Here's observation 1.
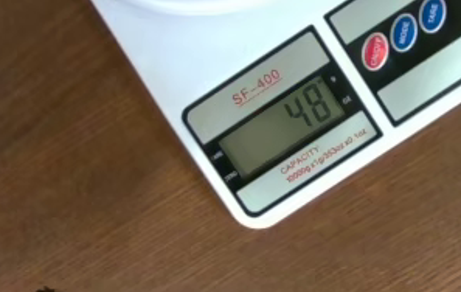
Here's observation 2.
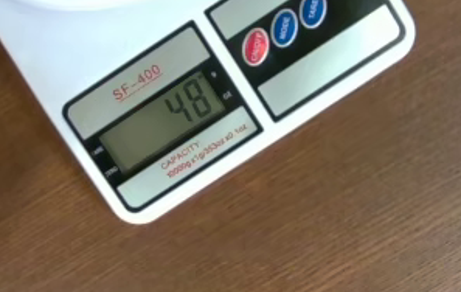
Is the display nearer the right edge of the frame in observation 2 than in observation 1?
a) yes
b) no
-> b
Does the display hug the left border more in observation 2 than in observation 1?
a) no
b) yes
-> b
